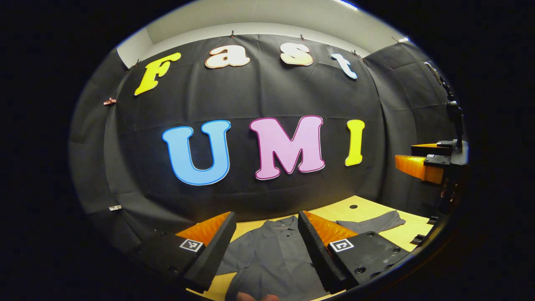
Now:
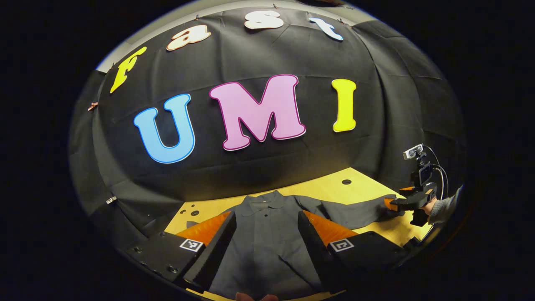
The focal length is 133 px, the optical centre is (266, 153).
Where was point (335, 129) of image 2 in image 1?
[346, 164]
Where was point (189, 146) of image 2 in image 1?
[223, 172]
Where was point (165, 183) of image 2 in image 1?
[182, 203]
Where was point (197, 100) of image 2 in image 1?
[236, 129]
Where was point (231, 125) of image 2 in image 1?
[266, 157]
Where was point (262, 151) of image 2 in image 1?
[287, 181]
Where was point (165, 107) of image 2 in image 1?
[203, 129]
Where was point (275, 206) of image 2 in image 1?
[295, 228]
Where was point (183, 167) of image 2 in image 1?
[209, 190]
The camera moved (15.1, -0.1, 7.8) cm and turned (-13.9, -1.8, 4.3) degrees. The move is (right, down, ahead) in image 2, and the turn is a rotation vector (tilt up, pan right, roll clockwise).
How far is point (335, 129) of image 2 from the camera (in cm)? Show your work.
In image 1: (346, 164)
Lens distortion: too large to triangulate
Depth by eye ≈ 58.0 cm
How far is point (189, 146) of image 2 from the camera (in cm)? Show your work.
In image 1: (223, 172)
Lens distortion: too large to triangulate
Depth by eye ≈ 50.4 cm
